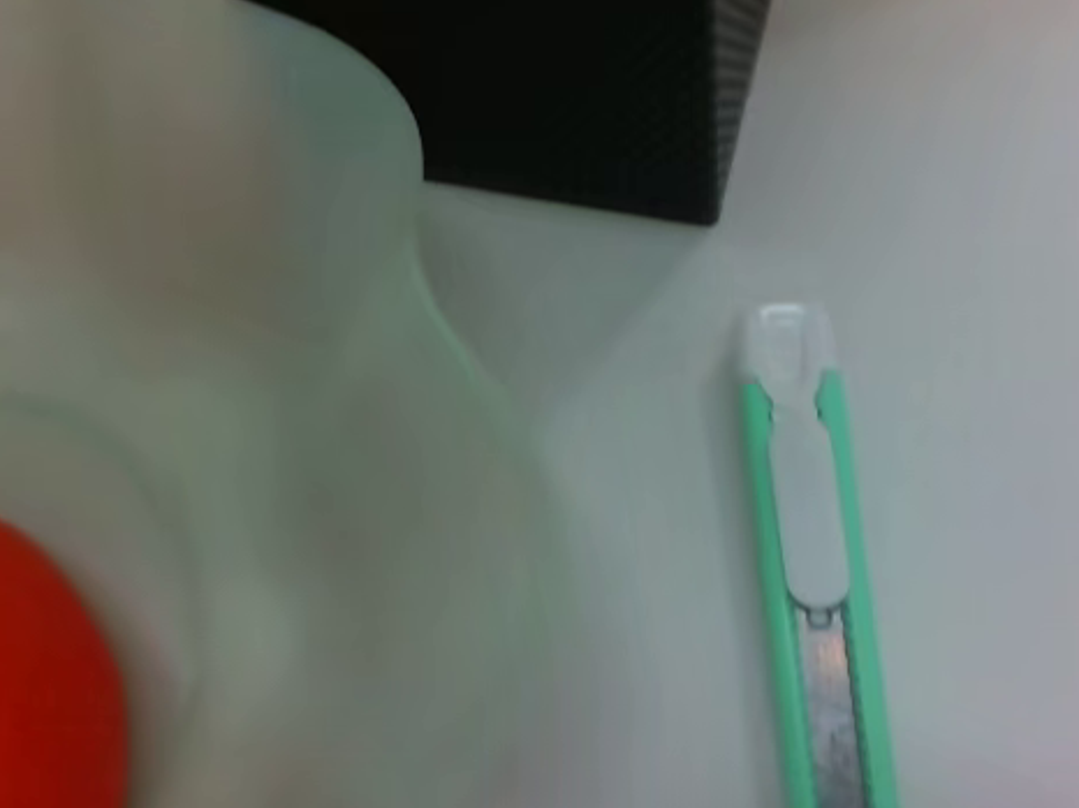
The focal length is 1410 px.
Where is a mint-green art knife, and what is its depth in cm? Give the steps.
Location: (809, 519)
Endpoints: (768, 617), (869, 604)
Size in the image = √((869 − 768)² + (617 − 604)²) = 102 px
Physical size ≈ 1.5 cm
Depth = focal length × physical size ÷ size in the image = 1410 × 1.5 ÷ 102 = 20.7 cm
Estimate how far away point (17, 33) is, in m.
0.23
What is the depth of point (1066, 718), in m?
0.20
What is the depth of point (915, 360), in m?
0.22
